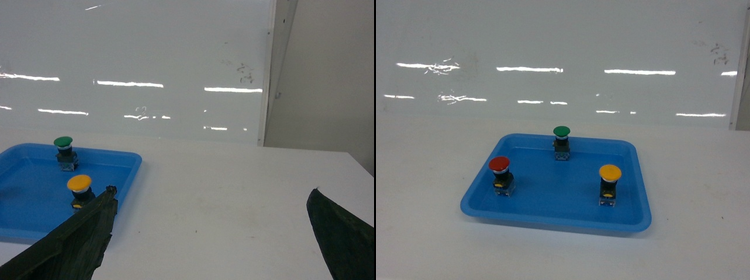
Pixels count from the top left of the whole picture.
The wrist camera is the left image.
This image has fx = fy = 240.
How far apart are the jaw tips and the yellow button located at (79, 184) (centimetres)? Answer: 35.6
